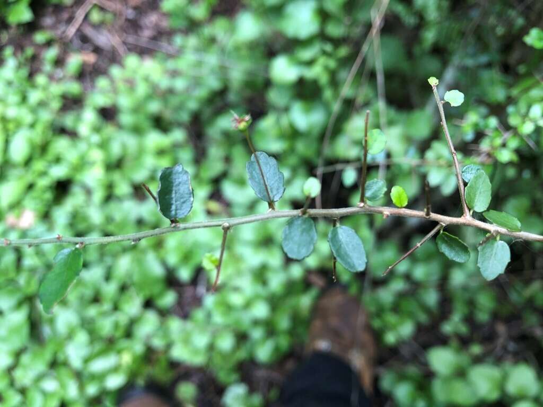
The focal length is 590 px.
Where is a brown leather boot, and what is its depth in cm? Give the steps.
Pixel: (343, 333)
Endpoints: (323, 293), (371, 393)
Apparent span = sqrt((371 - 323)^2 + (393 - 293)^2) = 111 px
Physical span: about 18.0 cm
Depth = focal length * physical span / apparent span = 590 * 18.0 / 111 = 95.7 cm
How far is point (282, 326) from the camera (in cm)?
91.1
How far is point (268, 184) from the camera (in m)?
0.429
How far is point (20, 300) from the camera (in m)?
0.844
